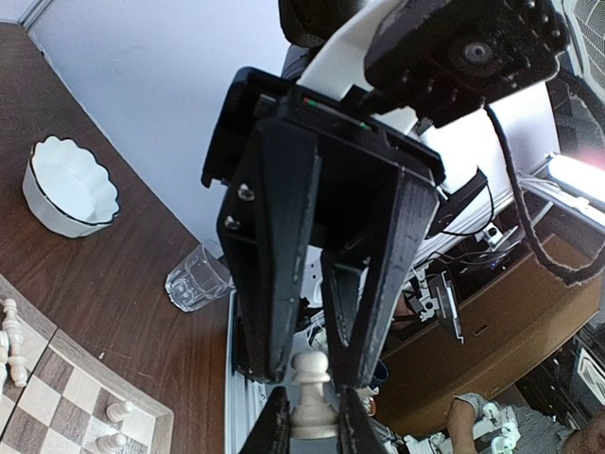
Now find how far the surface at (x=522, y=176) is from the surface at (x=77, y=116). I need it in inches. Answer in JSON.
Answer:
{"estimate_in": 38.4}
how far is the surface at (x=190, y=388) from the surface at (x=538, y=197) in real life
I need it in inches. Answer in JSON.
Answer:
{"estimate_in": 31.0}
Calculate the distance from the surface at (x=238, y=178) to the surface at (x=115, y=418). I need it in inches. Answer in JSON.
Answer:
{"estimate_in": 9.2}
What's the camera's distance to the surface at (x=522, y=176), in inches? Answer in JSON.
Answer:
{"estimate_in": 26.6}
What's the camera's distance to the surface at (x=72, y=214), in inches? Answer in JSON.
Answer:
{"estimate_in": 12.4}
how far behind the surface at (x=77, y=116), depth-wise, is the surface at (x=538, y=197), in inches? Answer in JSON.
Answer:
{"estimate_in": 7.4}
Nearer to camera: the surface at (x=115, y=418), or the surface at (x=238, y=178)? Answer in JSON.
Answer:
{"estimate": "surface at (x=238, y=178)"}
Compute the depth of the surface at (x=190, y=388) in camera coordinates. I need it in inches. Answer in JSON.
Answer:
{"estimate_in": 13.6}
